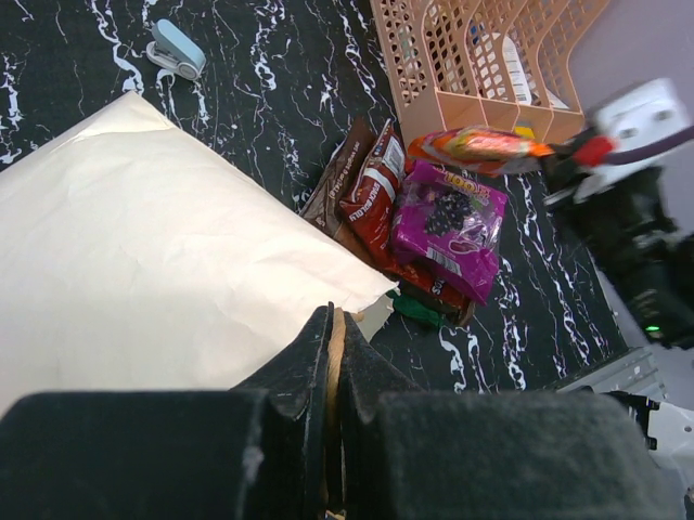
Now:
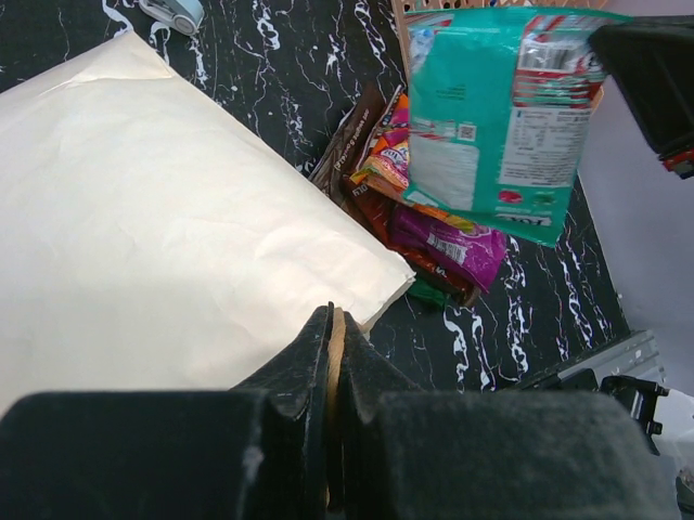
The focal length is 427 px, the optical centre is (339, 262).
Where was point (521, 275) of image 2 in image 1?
[514, 295]
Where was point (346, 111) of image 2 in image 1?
[338, 143]
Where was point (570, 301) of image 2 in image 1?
[565, 319]
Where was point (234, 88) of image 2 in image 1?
[234, 126]
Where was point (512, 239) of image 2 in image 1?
[504, 260]
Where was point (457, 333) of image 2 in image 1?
[453, 352]
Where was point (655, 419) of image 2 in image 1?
[649, 435]
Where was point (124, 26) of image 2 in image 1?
[132, 74]
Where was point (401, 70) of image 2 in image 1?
[391, 105]
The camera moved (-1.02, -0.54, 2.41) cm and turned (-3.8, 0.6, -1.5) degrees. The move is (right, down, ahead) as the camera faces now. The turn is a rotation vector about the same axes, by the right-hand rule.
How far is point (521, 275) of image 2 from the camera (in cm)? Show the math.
Same point in image 1: (514, 295)
Lens distortion: small
With the camera's turn undone = (514, 295) rotated by (3.8, -0.6, 1.5) degrees = (508, 271)
Disparity in x = 508 - 521 = -13 px
Pixels from centre = 508 - 339 = 169 px
Depth = (focal length · move right - pixels from centre · move ahead) / disparity = (427 · (-1.02) - 169 · 2.41) / (-13) = (-435.54 - 407.29) / (-13) = -842.83 / (-13) = 64.8 cm
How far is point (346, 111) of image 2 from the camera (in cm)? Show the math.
Same point in image 1: (338, 143)
Lens distortion: small
With the camera's turn undone = (338, 143) rotated by (3.8, -0.6, 1.5) degrees = (337, 112)
Disparity in x = 337 - 346 = -9 px, too small to triangulate
Depth ≈ 55.7 cm
